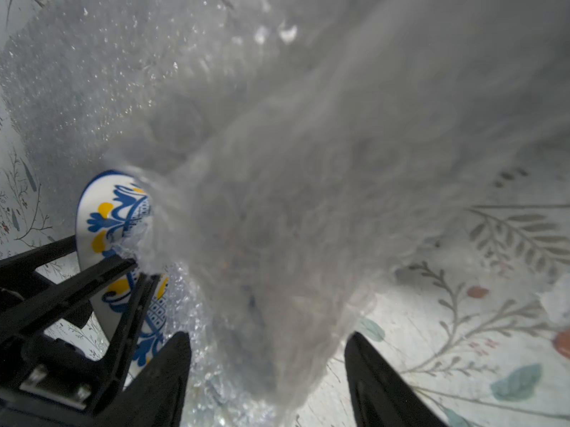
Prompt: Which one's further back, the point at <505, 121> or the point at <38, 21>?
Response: the point at <38, 21>

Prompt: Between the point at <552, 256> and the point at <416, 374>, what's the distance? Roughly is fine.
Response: approximately 0.08 meters

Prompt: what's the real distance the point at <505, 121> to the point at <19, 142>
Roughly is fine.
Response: approximately 0.38 meters

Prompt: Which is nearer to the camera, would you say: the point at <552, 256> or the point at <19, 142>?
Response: the point at <552, 256>

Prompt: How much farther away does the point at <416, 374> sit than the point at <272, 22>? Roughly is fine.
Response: approximately 0.02 meters

